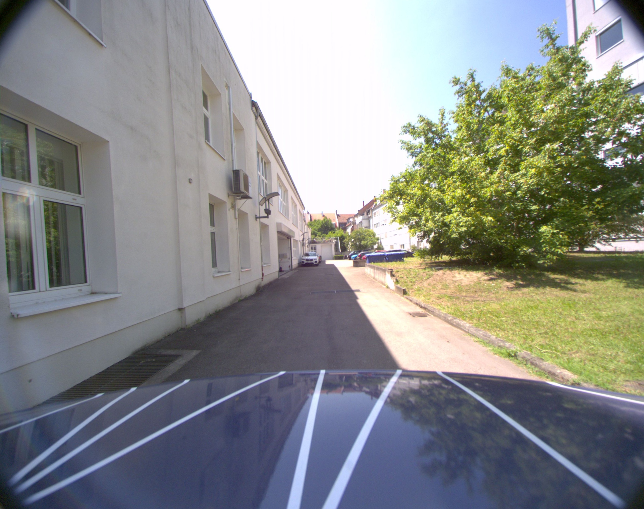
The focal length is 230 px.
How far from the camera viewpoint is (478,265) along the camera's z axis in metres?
9.25

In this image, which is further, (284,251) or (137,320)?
(284,251)

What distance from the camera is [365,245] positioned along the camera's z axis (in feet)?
186

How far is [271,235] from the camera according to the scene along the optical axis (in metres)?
13.9

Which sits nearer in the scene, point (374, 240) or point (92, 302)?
point (92, 302)

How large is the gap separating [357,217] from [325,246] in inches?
1079

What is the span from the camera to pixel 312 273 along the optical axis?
1927cm

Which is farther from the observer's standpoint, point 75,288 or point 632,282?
point 632,282

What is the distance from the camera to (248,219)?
9.28 m

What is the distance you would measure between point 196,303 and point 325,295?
5122 mm

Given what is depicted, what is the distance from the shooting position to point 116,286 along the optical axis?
3411mm

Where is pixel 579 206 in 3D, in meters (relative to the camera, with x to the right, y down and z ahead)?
(7.70, -1.52, 6.80)

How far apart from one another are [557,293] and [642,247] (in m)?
15.2

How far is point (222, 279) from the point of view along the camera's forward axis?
22.1 feet

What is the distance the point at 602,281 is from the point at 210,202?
10980 millimetres

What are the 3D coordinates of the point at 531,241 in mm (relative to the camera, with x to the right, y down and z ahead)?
(7017, -523, 7611)

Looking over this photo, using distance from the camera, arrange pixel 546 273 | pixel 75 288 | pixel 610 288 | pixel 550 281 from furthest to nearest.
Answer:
pixel 546 273, pixel 550 281, pixel 610 288, pixel 75 288

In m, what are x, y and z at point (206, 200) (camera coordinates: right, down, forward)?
(-3.24, -1.58, 6.30)

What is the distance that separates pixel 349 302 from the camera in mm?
7859

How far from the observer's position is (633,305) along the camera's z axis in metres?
4.60

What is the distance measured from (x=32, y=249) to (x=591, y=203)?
1229 cm

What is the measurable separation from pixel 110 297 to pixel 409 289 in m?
7.80

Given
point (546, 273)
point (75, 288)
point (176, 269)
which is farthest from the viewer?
point (546, 273)
